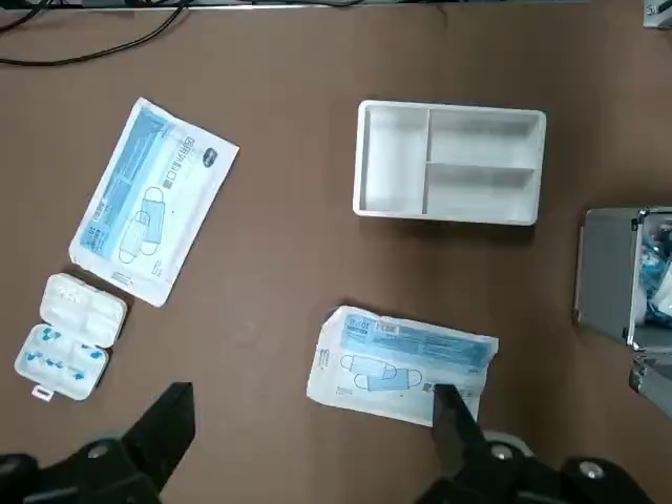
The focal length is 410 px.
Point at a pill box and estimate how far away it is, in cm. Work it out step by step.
Location: (64, 357)
Endpoints: (45, 400), (92, 286)
Apparent span = sqrt((92 - 45)^2 + (400 - 286)^2) = 123 px
Real span: about 17.7 cm
Distance = focal length * real span / apparent span = 410 * 17.7 / 123 = 59.0 cm
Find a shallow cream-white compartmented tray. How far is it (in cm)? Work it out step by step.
Location: (433, 162)
Endpoints: (356, 157), (541, 168)
Apparent span = sqrt((541 - 356)^2 + (168 - 157)^2) = 185 px
Real span: about 23.5 cm
Distance = focal length * real span / apparent span = 410 * 23.5 / 185 = 52.1 cm
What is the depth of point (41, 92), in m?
0.542
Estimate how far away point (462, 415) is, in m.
0.115
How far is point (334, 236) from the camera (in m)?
0.557
